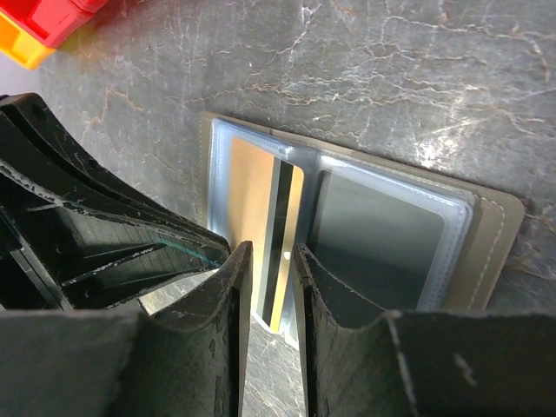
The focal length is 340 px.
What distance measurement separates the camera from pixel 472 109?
4.00 inches

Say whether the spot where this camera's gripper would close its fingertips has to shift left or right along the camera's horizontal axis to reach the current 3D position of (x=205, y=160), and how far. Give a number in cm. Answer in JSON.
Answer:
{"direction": "left", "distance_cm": 4.2}

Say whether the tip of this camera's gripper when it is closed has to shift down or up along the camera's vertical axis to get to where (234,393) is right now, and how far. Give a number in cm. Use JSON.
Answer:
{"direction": "down", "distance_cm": 2.7}

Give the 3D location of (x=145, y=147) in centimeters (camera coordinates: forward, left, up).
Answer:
(27.0, 10.4, 5.0)

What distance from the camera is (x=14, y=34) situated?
0.375 metres

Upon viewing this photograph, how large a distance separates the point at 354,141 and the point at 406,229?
40mm

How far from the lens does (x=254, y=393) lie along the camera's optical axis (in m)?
0.214

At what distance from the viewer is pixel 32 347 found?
3.2 cm

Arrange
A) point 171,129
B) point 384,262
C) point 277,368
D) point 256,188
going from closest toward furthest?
point 384,262 < point 256,188 < point 277,368 < point 171,129

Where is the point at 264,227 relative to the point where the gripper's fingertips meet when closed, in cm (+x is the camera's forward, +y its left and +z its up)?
(1.1, 0.3, 0.9)

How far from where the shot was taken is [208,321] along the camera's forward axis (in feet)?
0.226

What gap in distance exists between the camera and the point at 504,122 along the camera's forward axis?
0.096 m

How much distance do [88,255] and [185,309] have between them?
0.112 meters

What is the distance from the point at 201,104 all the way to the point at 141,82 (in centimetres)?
8.6

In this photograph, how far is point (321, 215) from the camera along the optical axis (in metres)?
0.143

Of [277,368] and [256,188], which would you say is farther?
[277,368]

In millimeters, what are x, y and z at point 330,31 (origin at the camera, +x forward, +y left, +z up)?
(132, -21, 70)

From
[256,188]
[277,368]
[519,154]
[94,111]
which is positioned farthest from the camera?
[94,111]

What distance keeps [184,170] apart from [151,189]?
0.059 meters

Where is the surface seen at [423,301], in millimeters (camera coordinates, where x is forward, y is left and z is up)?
(115, -50, -31)

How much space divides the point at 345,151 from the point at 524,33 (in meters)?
0.063

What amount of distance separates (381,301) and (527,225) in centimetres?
5.3

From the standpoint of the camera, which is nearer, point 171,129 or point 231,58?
point 231,58

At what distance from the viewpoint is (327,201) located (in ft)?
0.456

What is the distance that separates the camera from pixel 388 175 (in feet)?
0.395

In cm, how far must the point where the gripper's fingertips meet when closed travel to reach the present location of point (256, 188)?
3.0

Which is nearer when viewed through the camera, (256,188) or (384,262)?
(384,262)
